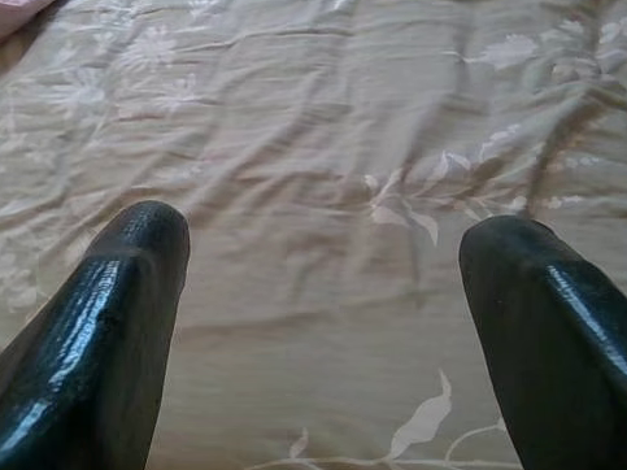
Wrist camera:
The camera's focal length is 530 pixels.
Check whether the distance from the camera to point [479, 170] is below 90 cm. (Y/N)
Y.
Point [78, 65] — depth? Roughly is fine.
61 cm.
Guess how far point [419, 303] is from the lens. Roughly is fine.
40 cm.
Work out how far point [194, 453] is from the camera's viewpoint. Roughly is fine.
36 cm.
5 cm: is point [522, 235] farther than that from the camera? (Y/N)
Y.
